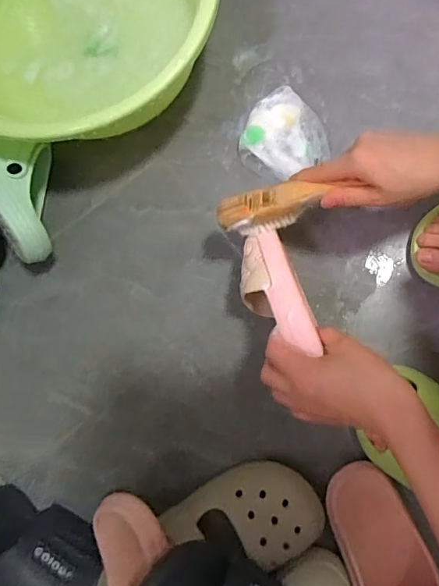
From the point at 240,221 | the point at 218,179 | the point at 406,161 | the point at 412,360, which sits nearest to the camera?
the point at 406,161

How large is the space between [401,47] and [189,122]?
31.1 centimetres

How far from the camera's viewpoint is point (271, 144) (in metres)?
0.563

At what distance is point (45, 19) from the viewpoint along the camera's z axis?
0.628 m

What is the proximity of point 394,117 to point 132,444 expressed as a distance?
0.532 meters

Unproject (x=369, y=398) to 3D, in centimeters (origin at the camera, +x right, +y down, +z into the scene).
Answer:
(11.8, 8.0, 34.6)

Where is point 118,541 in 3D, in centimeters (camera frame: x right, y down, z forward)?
(-9.4, 24.2, 50.0)

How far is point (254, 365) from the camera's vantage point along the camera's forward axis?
559 millimetres

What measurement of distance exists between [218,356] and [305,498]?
18.3 cm

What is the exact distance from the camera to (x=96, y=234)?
61.1cm

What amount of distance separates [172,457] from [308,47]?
22.11 inches

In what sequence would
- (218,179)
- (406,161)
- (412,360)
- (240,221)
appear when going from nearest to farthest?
(406,161)
(240,221)
(412,360)
(218,179)

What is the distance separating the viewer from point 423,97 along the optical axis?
1.807 ft

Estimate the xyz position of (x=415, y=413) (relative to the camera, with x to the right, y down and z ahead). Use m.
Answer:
(0.148, 0.089, 0.330)

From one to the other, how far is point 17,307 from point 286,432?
368 mm

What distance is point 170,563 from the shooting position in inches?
17.20

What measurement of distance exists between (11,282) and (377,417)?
482 millimetres

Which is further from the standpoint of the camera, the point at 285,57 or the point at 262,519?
the point at 285,57

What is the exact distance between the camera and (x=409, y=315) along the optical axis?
0.535 metres

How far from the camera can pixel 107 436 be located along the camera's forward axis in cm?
58.9

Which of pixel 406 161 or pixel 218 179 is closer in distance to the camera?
pixel 406 161

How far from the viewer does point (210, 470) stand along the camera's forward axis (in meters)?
0.560
